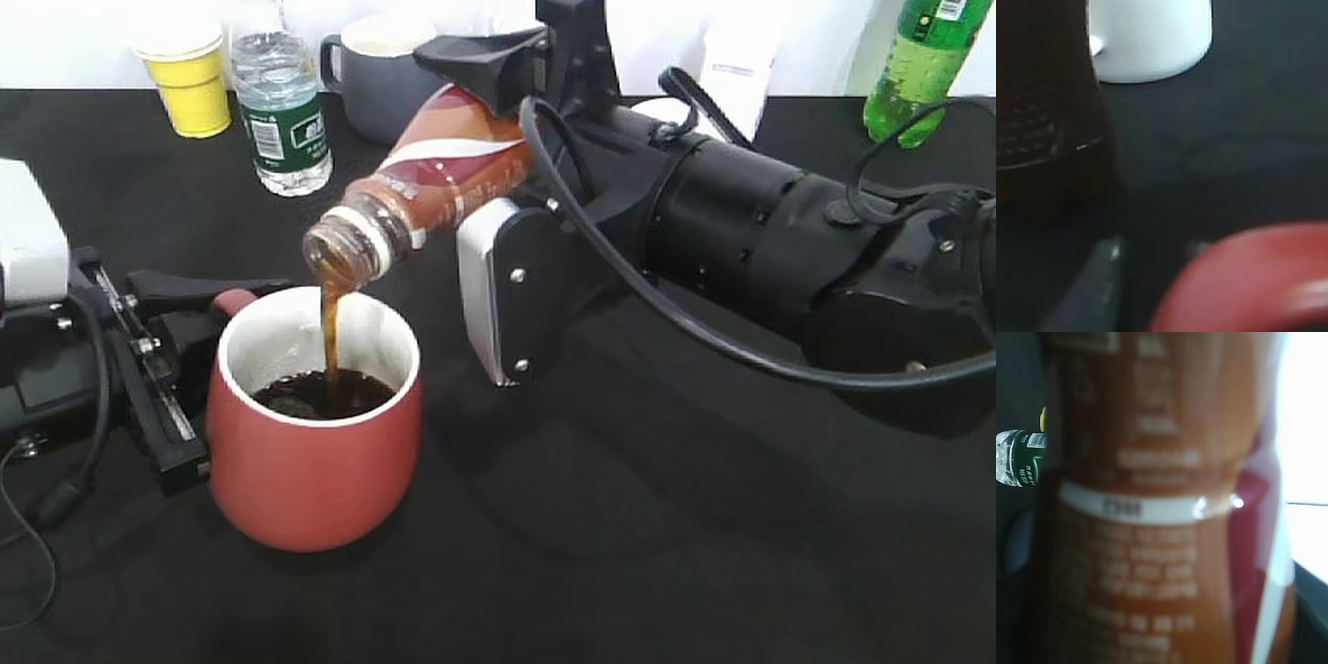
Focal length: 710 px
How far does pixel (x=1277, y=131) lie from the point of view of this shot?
approx. 32.1 cm
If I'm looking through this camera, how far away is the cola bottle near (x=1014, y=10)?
approx. 23.4 cm
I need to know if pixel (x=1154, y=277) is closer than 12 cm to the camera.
no
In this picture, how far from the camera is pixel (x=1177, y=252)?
approx. 26.2 cm
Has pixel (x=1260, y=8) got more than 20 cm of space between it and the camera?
yes
